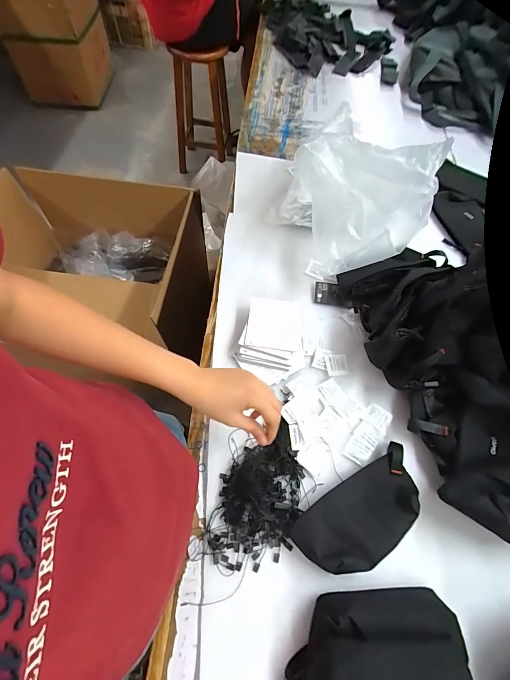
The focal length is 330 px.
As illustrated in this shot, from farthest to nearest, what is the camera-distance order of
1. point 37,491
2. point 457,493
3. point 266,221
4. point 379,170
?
point 266,221, point 379,170, point 457,493, point 37,491

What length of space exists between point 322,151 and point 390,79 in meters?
0.991

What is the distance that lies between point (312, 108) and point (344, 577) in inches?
49.54

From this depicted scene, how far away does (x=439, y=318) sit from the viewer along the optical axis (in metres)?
0.498

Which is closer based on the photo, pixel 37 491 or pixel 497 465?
pixel 37 491

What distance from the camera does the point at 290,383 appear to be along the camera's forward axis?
0.566m

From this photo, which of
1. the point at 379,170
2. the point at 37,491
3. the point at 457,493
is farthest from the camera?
the point at 379,170

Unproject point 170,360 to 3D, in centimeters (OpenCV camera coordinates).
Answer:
(-9.8, 2.3, 38.6)

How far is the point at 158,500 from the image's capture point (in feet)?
1.019

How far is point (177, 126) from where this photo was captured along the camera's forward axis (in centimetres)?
206.9

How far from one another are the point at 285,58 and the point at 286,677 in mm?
1750

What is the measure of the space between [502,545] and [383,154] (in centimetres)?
64.4

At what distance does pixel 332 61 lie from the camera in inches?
51.30

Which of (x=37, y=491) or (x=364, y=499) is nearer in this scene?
(x=37, y=491)

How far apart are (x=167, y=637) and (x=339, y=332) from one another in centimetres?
51.8

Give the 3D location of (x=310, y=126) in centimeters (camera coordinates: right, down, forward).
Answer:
(17.5, -67.5, 105.4)

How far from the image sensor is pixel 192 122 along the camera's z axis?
7.221 ft

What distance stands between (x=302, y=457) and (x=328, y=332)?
9.58 inches

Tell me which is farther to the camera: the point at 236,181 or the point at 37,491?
the point at 236,181

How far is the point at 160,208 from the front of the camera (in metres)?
1.147

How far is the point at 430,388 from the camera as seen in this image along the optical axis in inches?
21.38

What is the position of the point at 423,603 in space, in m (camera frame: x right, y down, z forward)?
(0.211, 0.330, 0.417)

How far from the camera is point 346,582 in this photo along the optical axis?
438 mm
